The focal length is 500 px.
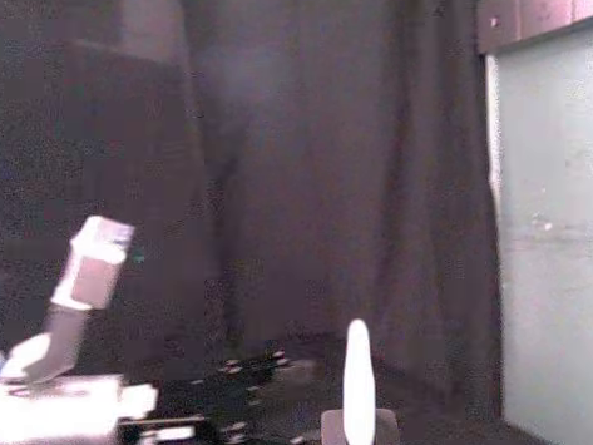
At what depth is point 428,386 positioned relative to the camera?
624 millimetres

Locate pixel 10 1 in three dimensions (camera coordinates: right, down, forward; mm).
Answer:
(-373, -289, 674)

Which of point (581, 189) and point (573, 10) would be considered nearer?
point (573, 10)

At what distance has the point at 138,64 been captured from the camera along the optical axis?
724mm

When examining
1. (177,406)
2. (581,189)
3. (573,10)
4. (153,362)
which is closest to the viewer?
(177,406)

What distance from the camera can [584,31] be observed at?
26.94 inches

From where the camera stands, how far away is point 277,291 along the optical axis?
2.774ft

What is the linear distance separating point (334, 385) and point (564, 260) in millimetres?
414

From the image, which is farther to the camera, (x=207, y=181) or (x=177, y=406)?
(x=207, y=181)

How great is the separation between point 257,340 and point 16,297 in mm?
370

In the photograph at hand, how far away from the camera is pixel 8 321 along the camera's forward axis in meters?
0.726

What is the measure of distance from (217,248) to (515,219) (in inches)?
19.81

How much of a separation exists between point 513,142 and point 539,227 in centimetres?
14.9

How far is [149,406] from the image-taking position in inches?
14.10

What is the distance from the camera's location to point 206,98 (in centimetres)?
76.0

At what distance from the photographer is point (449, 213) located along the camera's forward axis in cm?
84.5

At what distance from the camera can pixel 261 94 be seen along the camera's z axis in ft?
2.578

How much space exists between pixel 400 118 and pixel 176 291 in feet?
1.532

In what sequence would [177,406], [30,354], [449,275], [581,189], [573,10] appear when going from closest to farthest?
1. [30,354]
2. [177,406]
3. [573,10]
4. [581,189]
5. [449,275]

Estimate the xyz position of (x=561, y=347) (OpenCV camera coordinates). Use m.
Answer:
(0.429, 0.203, 0.766)

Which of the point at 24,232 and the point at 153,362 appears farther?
the point at 153,362

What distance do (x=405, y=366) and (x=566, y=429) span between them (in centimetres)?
27.9

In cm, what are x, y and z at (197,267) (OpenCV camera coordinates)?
(-15.7, 7.2, 79.4)
